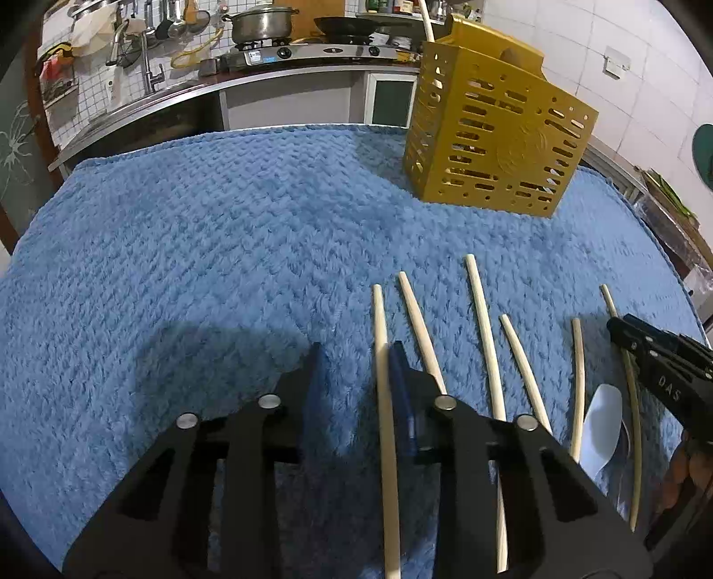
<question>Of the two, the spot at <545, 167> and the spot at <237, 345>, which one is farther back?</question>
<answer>The spot at <545, 167> is further away.</answer>
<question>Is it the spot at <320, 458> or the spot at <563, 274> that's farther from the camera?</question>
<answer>The spot at <563, 274>.</answer>
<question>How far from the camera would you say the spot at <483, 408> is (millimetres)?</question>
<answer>Depth: 112 mm.</answer>
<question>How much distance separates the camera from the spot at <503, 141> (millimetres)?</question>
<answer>About 168 mm from the camera.</answer>
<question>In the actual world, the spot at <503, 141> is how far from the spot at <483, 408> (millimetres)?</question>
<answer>~184 mm</answer>
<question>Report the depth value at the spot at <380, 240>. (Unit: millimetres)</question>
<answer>The camera is 177 mm from the spot at <380, 240>.</answer>
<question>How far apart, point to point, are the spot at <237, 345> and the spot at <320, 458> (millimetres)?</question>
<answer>Around 66 mm, point to point.</answer>
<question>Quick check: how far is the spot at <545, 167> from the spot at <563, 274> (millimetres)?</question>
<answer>Somewhere around 94 mm.</answer>
